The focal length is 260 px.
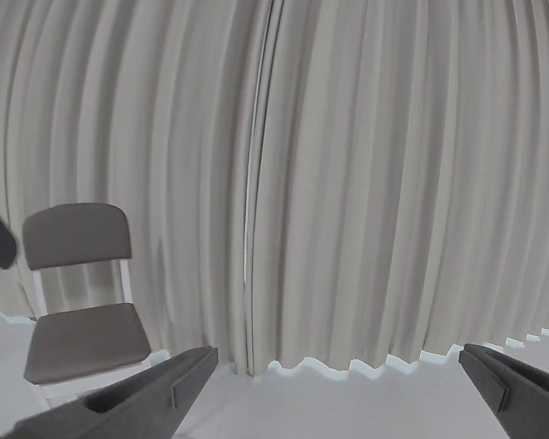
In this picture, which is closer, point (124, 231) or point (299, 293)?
point (124, 231)

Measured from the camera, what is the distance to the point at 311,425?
2.799ft

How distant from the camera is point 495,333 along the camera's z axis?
1.12 metres

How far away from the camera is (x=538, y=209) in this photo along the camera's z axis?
3.259 feet

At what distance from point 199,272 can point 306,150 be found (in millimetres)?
724

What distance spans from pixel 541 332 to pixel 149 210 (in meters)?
2.52

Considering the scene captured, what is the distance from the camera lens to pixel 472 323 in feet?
3.71

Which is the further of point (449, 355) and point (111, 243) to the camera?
point (449, 355)

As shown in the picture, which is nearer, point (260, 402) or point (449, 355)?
point (260, 402)

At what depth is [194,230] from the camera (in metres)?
1.15

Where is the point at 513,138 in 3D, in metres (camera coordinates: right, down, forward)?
(1.189, -0.431, 0.930)

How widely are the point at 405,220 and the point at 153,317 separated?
1.28m

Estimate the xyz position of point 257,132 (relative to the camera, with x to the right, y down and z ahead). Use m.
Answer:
(-0.069, -0.328, 0.969)

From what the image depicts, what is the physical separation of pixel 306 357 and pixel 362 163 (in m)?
0.99

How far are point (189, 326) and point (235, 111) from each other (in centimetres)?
98.7

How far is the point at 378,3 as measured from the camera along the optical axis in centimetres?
84.9

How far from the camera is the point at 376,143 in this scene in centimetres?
96.2

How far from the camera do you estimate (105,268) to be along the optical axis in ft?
3.83

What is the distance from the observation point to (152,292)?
47.93 inches

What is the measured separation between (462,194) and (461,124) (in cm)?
33.8

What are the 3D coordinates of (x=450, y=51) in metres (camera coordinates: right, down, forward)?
(0.754, -0.781, 0.867)
